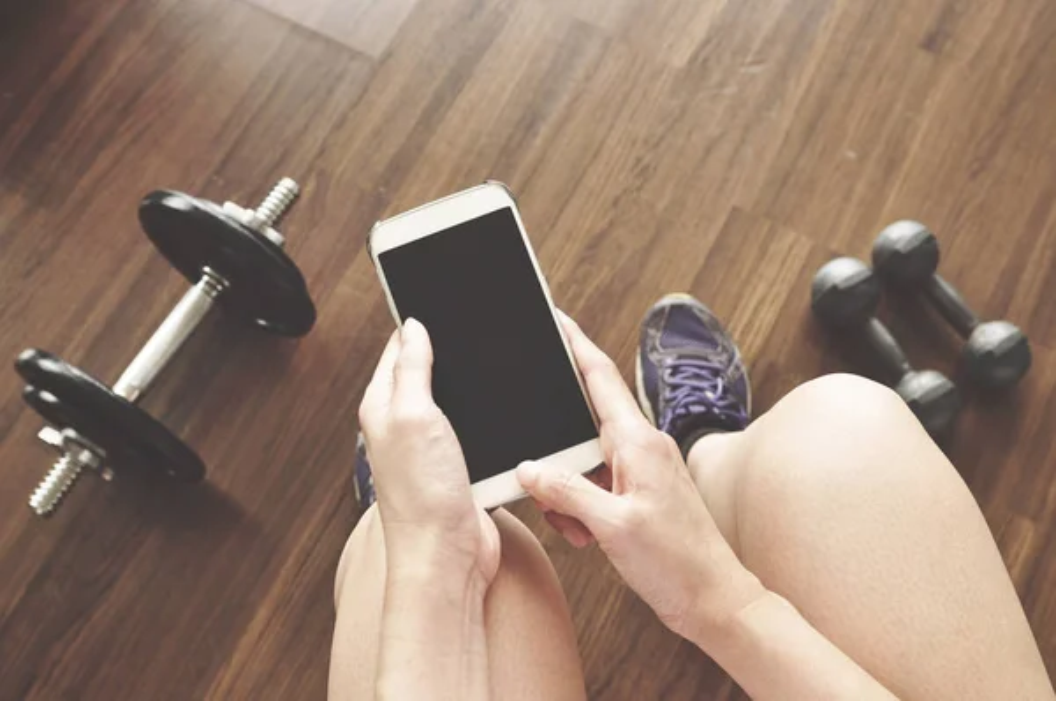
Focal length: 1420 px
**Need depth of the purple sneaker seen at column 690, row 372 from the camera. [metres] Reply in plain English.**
Measured from the camera, the purple sneaker seen at column 690, row 372 is 1.301 metres away.

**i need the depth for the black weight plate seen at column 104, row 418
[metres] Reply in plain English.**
The distance between the lens and the black weight plate seen at column 104, row 418 is 1.162 metres.

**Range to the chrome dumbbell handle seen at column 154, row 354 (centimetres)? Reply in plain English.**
Relative to the camera, the chrome dumbbell handle seen at column 154, row 354 sits at a depth of 123.5 centimetres.

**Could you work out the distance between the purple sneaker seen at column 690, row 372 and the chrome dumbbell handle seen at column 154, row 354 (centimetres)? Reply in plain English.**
A string stretched from the purple sneaker seen at column 690, row 372 to the chrome dumbbell handle seen at column 154, row 354 would measure 48.0 centimetres.

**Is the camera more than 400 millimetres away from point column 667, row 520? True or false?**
True

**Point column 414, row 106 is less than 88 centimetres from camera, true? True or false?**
False

